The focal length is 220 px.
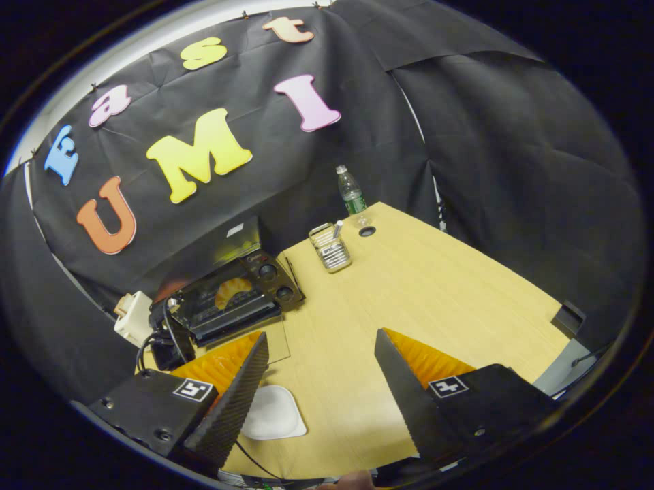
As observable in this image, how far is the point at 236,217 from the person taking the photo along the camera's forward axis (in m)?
0.794

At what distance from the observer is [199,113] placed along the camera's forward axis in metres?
0.590

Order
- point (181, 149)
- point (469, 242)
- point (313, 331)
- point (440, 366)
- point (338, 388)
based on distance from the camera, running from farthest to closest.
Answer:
point (469, 242) > point (181, 149) > point (313, 331) > point (338, 388) > point (440, 366)

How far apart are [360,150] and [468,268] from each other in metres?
0.690

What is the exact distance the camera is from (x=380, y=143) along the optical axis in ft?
2.762

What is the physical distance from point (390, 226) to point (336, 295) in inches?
12.21

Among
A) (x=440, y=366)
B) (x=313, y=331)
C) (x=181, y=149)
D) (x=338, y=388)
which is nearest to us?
(x=440, y=366)

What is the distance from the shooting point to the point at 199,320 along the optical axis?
19.24 inches

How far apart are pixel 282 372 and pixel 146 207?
82.6cm

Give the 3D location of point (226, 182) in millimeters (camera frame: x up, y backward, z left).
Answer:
(269, -736, 376)

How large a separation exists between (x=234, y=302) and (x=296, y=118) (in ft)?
2.510

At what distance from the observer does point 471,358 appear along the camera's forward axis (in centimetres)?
23.5

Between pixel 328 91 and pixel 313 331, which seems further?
pixel 328 91

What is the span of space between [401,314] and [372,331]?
6.7cm

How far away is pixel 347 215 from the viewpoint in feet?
3.033

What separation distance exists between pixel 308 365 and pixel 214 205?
2.315 feet

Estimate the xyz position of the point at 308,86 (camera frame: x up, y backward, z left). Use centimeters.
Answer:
(73.2, -66.2, 6.6)

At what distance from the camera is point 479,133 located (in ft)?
1.813

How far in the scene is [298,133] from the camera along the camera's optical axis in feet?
2.440

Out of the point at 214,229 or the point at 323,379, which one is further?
the point at 214,229

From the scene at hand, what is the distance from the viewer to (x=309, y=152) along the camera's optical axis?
2.578 ft

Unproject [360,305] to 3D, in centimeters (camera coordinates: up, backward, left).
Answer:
(-14.3, -44.2, -7.2)

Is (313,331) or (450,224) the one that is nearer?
(313,331)
